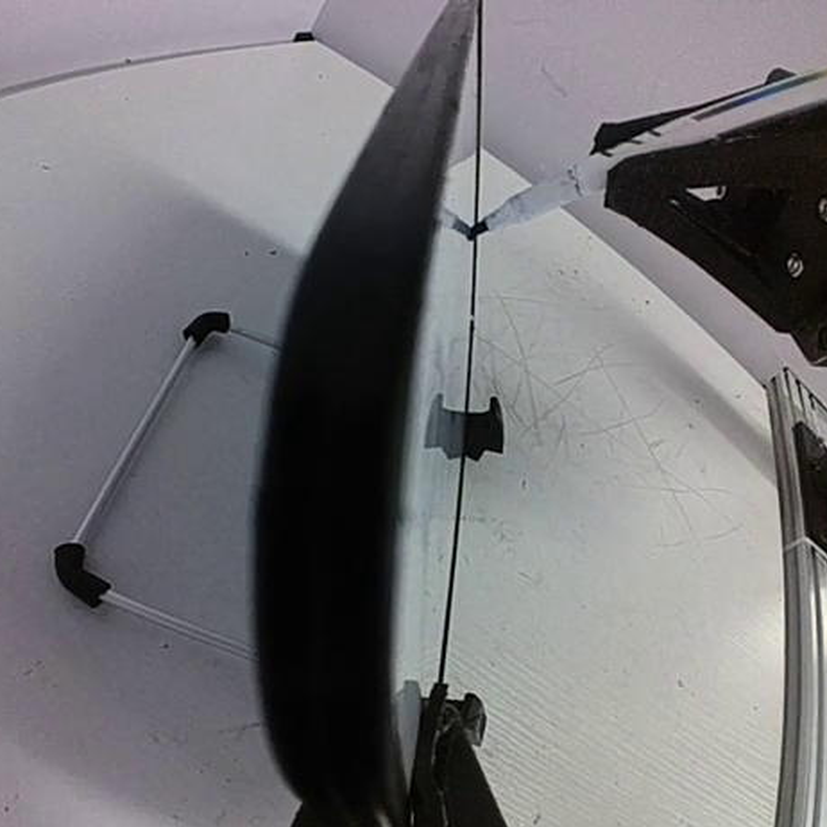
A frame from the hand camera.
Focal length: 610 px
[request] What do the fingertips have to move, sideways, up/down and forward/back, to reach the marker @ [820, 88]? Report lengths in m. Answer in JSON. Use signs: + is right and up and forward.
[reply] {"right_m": 0.116, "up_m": 0.116, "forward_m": 0.091}
